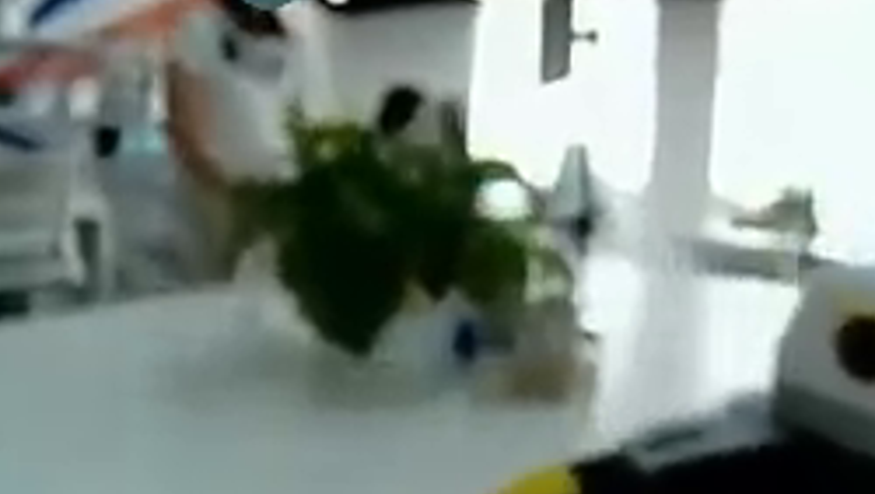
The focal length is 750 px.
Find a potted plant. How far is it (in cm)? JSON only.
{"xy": [386, 225], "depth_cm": 77.2}
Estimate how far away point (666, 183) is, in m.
5.348
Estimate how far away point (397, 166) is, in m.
0.829
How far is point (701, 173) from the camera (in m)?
5.193
